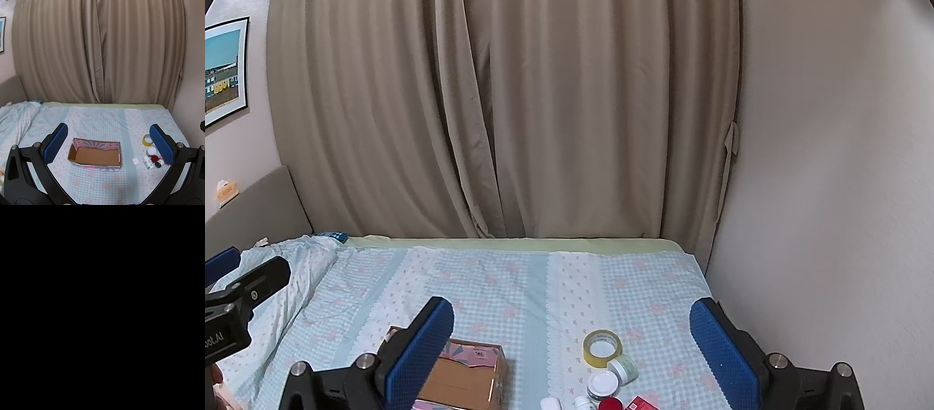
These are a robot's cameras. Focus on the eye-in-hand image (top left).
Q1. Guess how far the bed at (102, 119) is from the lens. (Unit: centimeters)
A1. 86.5cm

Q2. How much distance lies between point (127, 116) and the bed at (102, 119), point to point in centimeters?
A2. 23.4cm

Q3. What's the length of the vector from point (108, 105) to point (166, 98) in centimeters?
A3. 71.7cm

